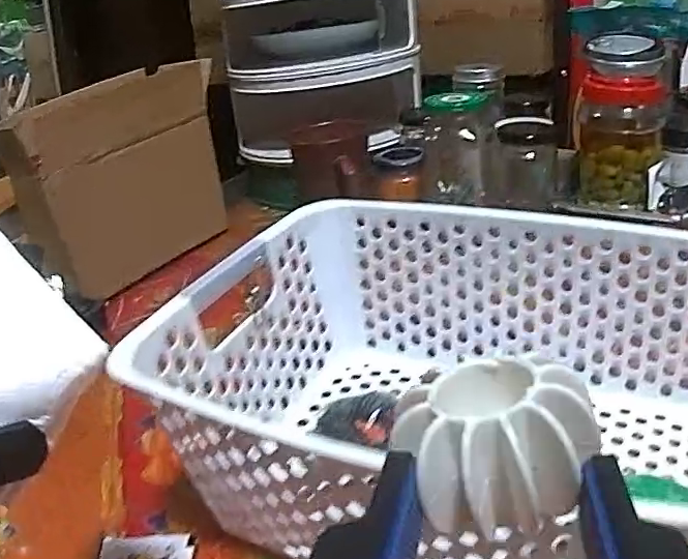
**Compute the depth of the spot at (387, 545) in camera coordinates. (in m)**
~0.089 m

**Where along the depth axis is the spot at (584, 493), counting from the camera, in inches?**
~4.1 in

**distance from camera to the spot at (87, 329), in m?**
~0.210 m

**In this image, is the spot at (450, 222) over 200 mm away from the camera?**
yes

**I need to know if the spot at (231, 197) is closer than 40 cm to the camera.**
no

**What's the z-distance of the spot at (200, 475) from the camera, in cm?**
~30.1 cm

